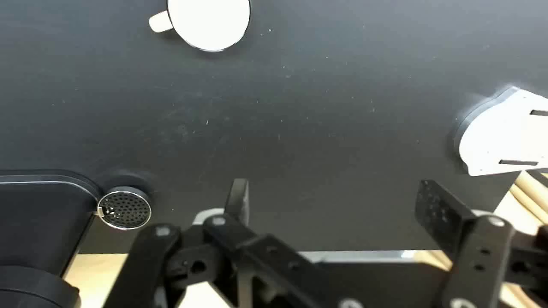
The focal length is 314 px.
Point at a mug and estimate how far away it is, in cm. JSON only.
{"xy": [210, 21], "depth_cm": 36.8}
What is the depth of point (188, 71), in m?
0.48
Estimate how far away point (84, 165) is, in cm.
54.2
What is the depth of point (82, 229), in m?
0.52
